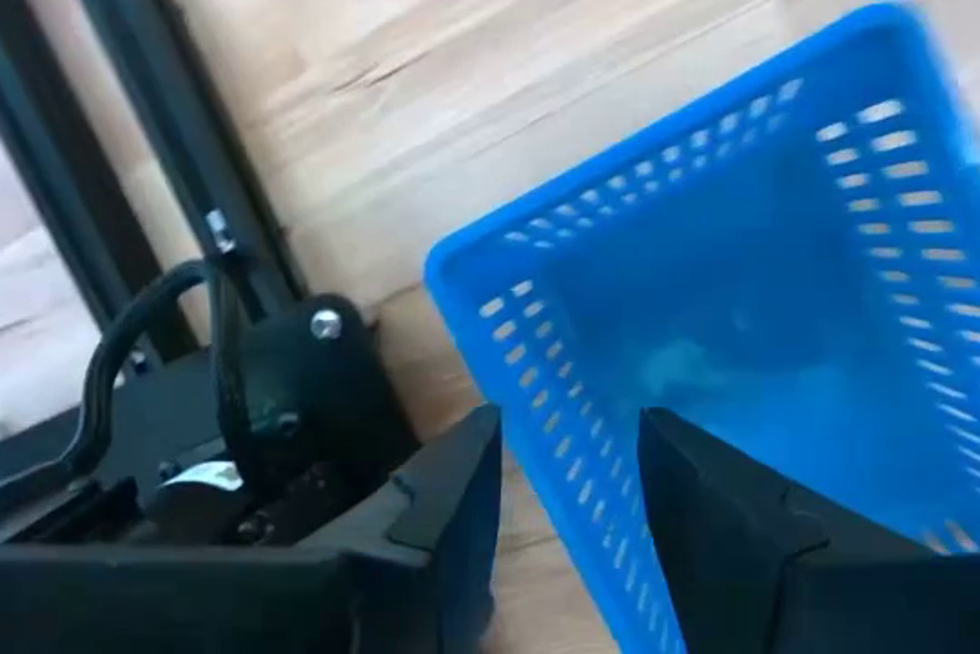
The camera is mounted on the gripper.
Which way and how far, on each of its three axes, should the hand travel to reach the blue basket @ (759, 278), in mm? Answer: Right 65 mm; up 7 mm; forward 89 mm
